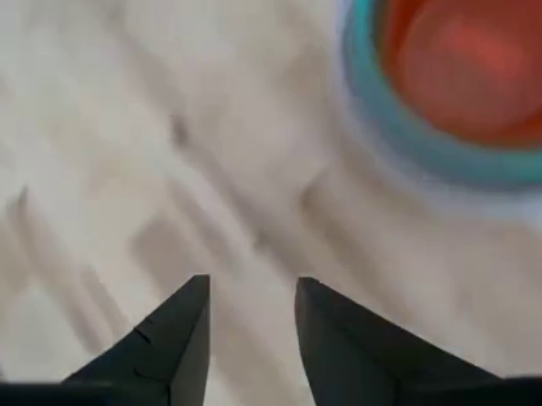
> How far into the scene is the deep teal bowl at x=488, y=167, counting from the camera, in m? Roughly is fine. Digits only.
0.21
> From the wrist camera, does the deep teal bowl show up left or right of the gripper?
right
